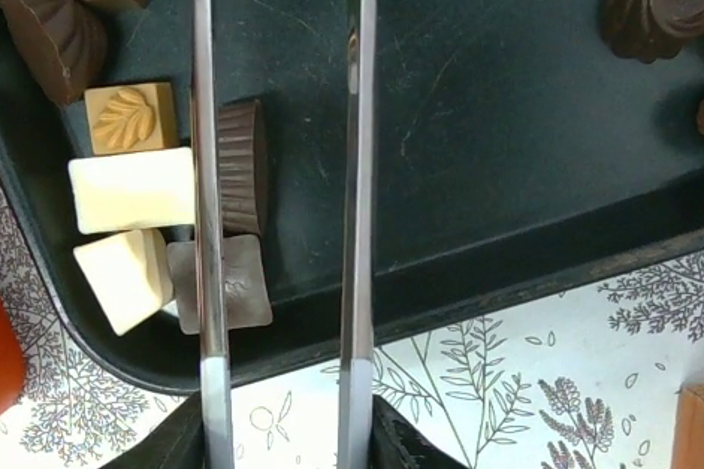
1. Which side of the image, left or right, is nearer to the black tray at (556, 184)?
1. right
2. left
1.
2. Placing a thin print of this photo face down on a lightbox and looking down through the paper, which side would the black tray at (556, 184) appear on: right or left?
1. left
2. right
1.
